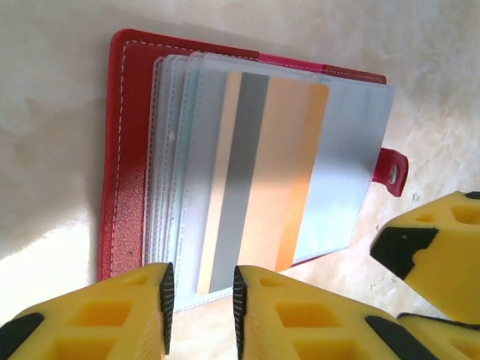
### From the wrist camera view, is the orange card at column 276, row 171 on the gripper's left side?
no

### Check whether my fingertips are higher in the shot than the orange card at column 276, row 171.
No.

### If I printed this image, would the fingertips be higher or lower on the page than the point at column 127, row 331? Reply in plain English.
The fingertips are higher in the image.

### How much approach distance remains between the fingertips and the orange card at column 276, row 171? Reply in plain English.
0.051 m ahead.

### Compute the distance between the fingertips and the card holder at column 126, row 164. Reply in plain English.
0.043 m in a straight line.

